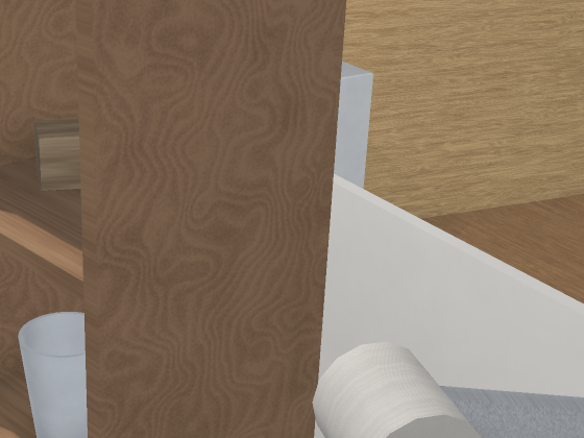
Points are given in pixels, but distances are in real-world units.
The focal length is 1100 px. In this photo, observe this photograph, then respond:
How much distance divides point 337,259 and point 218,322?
0.693m

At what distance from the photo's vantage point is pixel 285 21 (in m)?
0.746

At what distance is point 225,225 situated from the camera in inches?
30.20

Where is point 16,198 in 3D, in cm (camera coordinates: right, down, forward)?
(-21.0, -1.6, 82.7)

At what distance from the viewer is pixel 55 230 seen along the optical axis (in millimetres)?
777

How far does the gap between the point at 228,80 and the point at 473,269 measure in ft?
2.010

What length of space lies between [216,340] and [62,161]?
0.606ft

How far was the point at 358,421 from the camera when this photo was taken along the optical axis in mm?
503

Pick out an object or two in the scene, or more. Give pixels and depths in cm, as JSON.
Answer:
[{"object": "cup", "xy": [56, 382], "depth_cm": 81.9}]

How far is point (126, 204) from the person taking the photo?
0.693m

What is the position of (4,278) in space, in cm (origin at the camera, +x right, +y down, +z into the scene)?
(-24.6, 5.1, 92.7)

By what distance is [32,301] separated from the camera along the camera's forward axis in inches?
37.71

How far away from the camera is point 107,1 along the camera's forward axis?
632 mm

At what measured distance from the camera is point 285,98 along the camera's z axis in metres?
0.770

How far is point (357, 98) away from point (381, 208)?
147.1 centimetres
